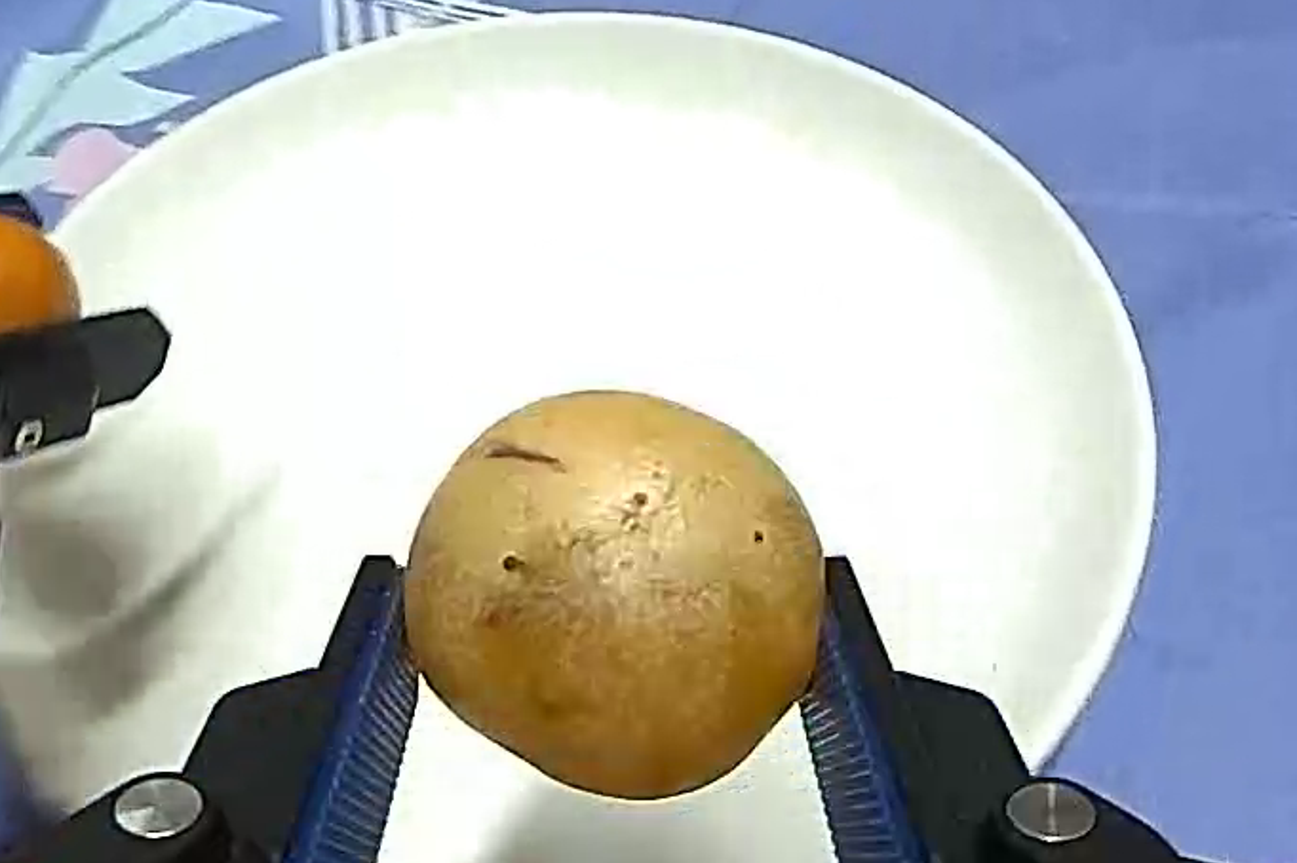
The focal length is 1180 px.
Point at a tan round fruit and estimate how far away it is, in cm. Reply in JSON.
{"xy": [619, 573], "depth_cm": 10.0}
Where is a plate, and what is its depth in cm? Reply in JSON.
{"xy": [387, 246], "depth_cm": 30.2}
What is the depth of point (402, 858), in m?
0.187
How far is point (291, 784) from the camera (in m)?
0.078
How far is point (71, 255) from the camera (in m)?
0.271
